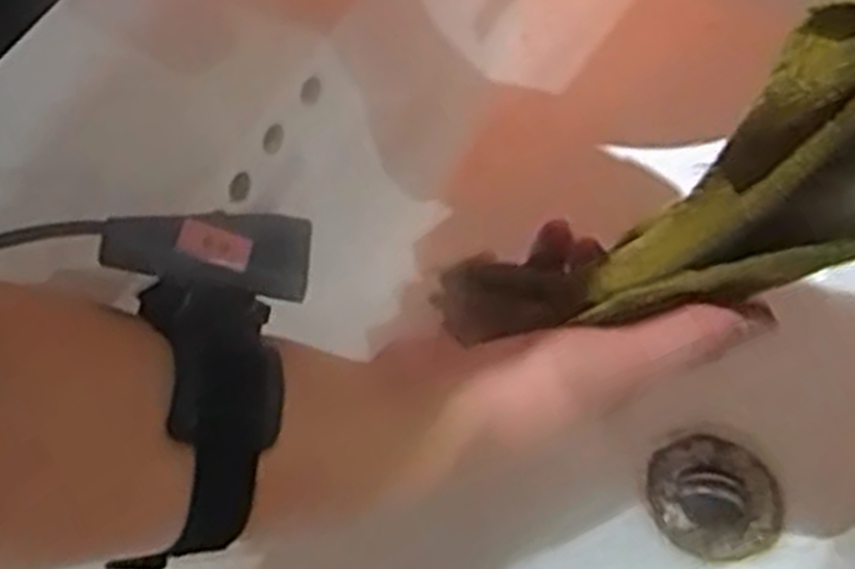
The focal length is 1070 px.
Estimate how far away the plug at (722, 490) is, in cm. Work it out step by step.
Opposite edges: (645, 497), (782, 497)
True size ~ 6.7 cm
Apparent size = 782 - 645 = 137 px
Depth = focal length * true size / apparent size = 1070 * 6.7 / 137 = 52.3 cm
